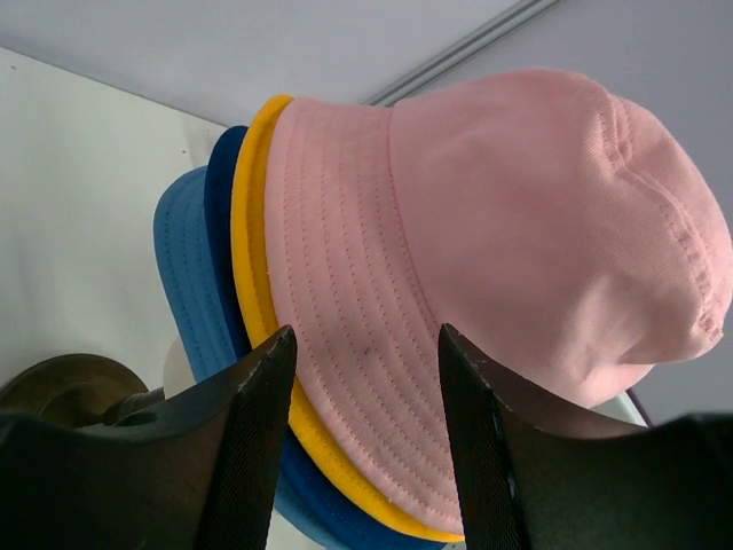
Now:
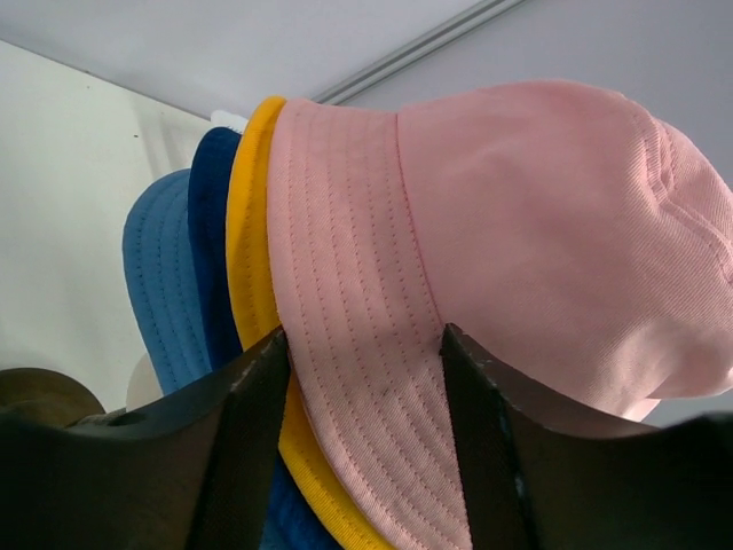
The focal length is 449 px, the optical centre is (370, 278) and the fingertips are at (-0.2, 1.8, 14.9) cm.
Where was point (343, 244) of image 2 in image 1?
[331, 217]
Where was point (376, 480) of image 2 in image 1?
[359, 428]
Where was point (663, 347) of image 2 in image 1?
[625, 307]
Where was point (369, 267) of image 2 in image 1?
[355, 237]
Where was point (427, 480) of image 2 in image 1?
[407, 431]
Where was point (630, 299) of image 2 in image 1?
[586, 258]
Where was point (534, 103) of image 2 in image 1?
[510, 90]
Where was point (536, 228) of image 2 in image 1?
[505, 200]
